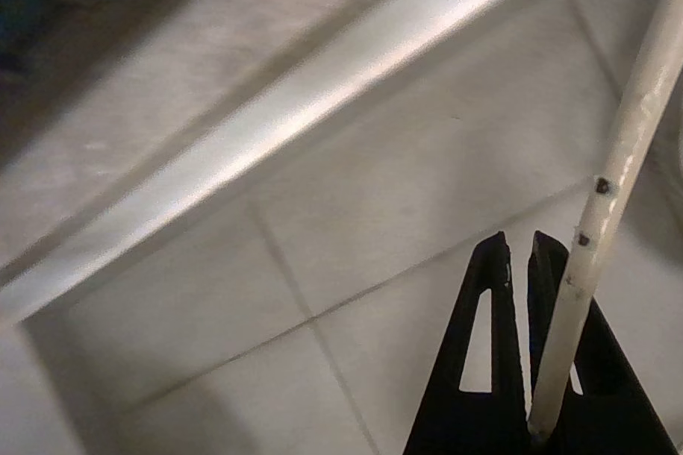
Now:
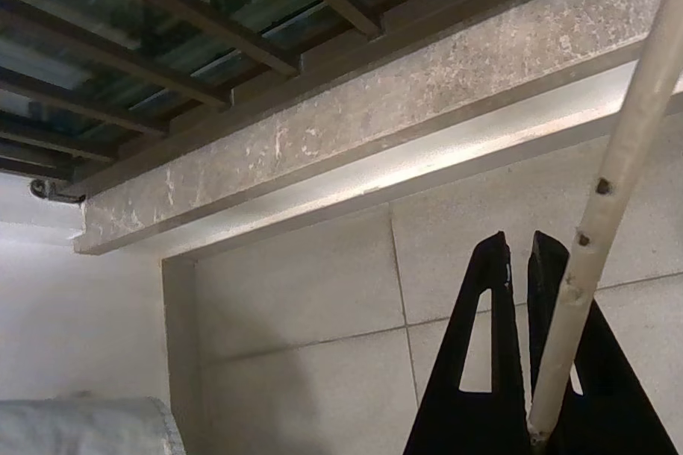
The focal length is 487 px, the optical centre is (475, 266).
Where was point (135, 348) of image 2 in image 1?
[23, 428]
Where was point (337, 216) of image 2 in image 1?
[198, 222]
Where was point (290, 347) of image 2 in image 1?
[201, 374]
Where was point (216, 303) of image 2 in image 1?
[105, 349]
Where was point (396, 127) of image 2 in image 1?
[188, 117]
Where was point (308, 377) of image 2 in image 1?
[229, 398]
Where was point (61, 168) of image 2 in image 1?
out of view
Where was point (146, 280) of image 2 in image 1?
[8, 351]
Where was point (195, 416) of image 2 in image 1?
out of view
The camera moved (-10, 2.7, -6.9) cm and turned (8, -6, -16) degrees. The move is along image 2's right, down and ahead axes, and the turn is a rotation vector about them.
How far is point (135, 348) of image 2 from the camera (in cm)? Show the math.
Match in image 1: (23, 428)
Lens distortion: too large to triangulate
Depth by eye: about 103.1 cm
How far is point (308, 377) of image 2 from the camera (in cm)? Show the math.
Match in image 1: (229, 398)
Lens distortion: small
Corrected for the turn = (229, 398) rotated by (-8, 6, 16) degrees = (246, 398)
Parallax in x = 246 - 308 = -62 px
Pixels from centre = 246 - 475 = -229 px
Depth = (focal length * move right - pixels from centre * move ahead) / parallax = (487 * (-10) - (-229) * (-6.9)) / (-62) = (-4870 - 1580.1) / (-62) = -6450.1 / (-62) = 104.0 cm
